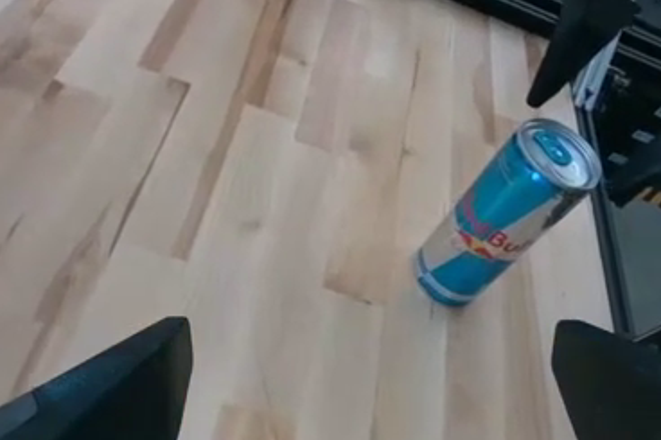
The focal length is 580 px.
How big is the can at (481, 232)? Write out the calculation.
Real span ≈ 14.0 cm
Opposite edges: (424, 290), (579, 135)
Span in pixels = √((579 − 424)² + (290 − 135)²) = 219 px
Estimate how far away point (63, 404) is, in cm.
7.0
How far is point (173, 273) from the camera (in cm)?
35.5
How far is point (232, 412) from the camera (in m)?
0.318
